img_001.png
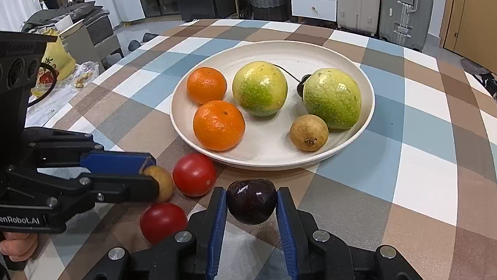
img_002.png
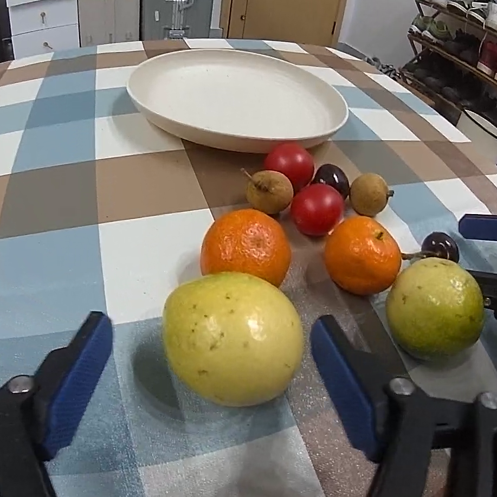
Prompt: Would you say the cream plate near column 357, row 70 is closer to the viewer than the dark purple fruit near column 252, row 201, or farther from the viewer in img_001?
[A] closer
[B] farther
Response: B

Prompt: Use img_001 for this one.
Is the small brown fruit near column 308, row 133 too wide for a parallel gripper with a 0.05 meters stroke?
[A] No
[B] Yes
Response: A

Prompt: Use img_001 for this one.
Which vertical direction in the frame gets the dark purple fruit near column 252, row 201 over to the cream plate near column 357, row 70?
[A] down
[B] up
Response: B

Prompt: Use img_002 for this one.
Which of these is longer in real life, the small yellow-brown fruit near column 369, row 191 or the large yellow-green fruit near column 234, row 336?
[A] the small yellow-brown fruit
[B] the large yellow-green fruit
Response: B

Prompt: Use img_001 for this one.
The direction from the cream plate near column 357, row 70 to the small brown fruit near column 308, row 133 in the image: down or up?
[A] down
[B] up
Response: A

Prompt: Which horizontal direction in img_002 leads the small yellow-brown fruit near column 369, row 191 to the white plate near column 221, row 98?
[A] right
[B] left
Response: B

